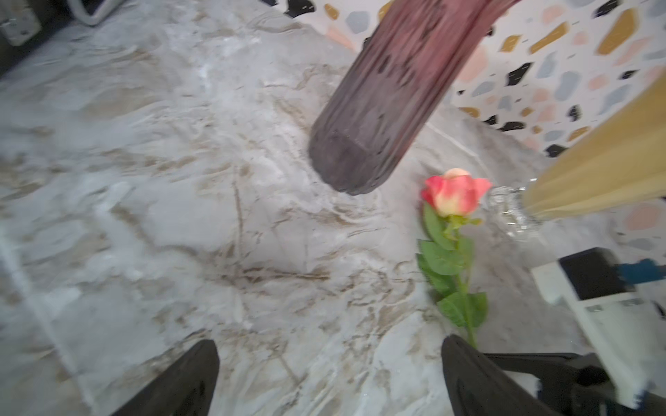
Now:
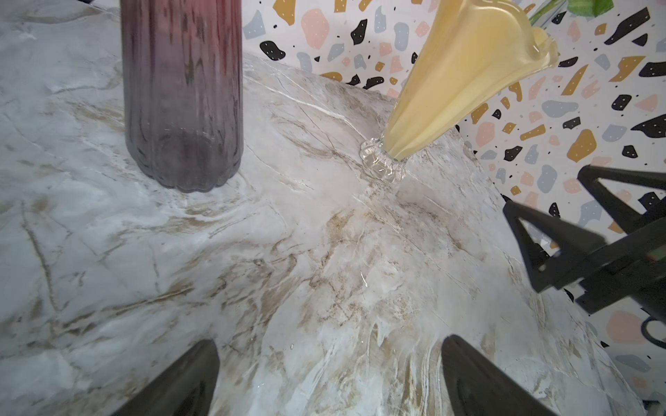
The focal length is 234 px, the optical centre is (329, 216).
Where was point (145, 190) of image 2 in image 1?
[308, 179]
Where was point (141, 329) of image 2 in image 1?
[289, 297]
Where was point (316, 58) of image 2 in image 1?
[461, 91]
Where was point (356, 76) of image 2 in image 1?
[495, 116]
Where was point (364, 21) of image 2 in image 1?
[528, 64]
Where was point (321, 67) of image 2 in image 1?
[462, 101]
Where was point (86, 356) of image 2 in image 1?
[253, 302]
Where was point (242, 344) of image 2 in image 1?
[359, 347]
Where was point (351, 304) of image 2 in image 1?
hidden
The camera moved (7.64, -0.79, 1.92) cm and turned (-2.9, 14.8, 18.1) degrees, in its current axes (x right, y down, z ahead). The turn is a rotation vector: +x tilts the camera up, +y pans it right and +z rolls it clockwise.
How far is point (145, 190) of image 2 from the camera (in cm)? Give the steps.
Match in image 1: (308, 179)
Lens distortion: small
Corrected for the turn = (308, 179) rotated by (2.9, -14.8, -18.1) degrees = (231, 183)
Parallax in x = 231 − 145 = 86 px
Pixels from centre = 231 − 329 = -98 px
Depth = (focal length × move right − pixels from centre × move ahead) ÷ parallax = (234 × 7.64 − (-98) × 1.92) ÷ 86 = (1787.76 − (-188.16)) ÷ 86 = 1975.92 ÷ 86 = 23.0 cm
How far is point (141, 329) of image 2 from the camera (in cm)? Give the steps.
Match in image 1: (289, 297)
Lens distortion: small, but non-square pixels can throw off triangulation
Depth ≈ 17.5 cm
